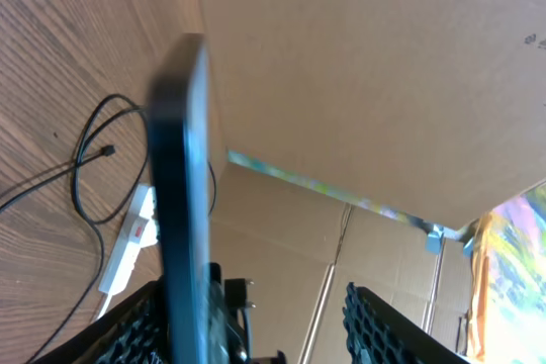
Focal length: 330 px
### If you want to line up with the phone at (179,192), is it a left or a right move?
Left.

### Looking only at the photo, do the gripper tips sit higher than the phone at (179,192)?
No.

